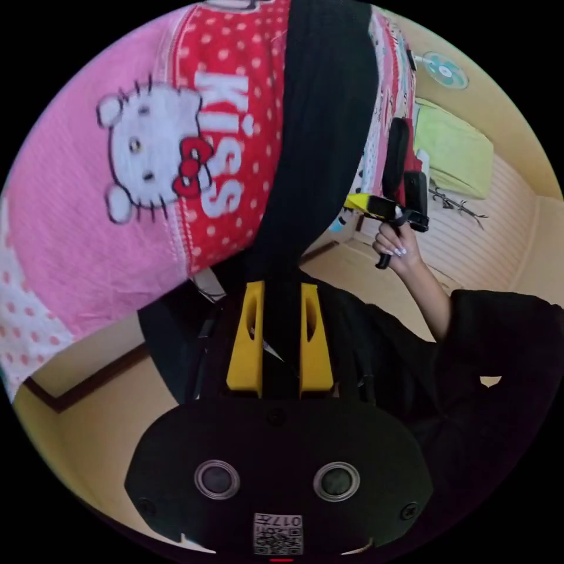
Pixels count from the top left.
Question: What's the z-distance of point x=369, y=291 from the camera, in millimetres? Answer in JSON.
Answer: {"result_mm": 1158}

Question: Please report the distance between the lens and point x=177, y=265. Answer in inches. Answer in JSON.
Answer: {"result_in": 3.8}

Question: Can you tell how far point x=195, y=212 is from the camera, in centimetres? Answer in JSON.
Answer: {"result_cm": 8.0}

